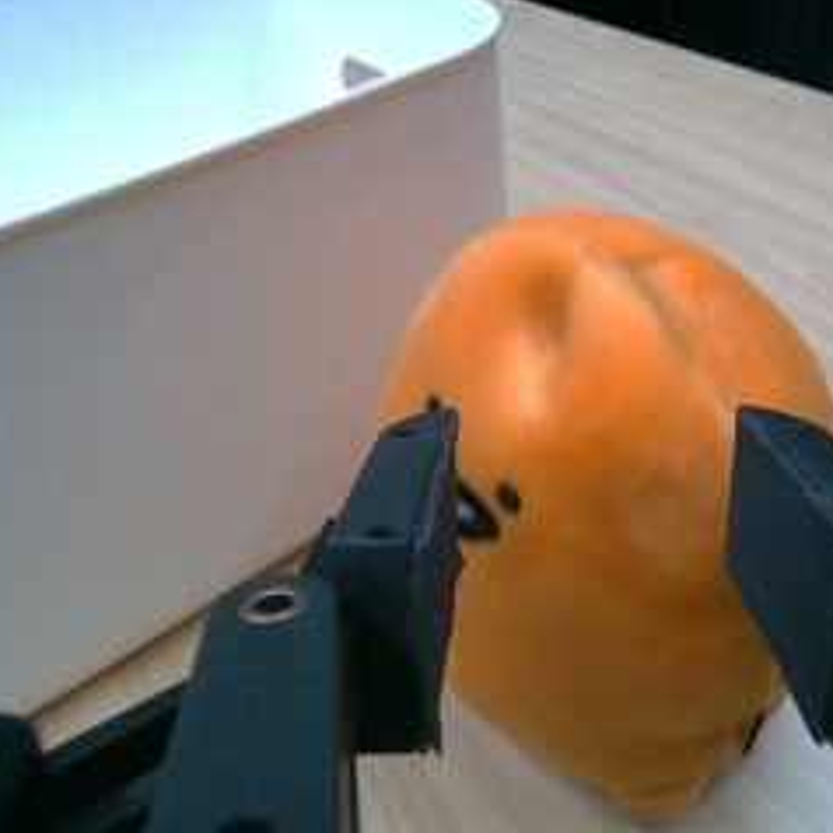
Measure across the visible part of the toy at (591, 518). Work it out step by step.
True size ~ 11.6 cm
Edge pixels: (534, 749), (663, 230)
Size in the image = sqrt((663 - 534)**2 + (749 - 230)**2) = 535 px
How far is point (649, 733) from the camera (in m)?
0.155
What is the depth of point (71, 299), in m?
0.160
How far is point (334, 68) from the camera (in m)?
0.308
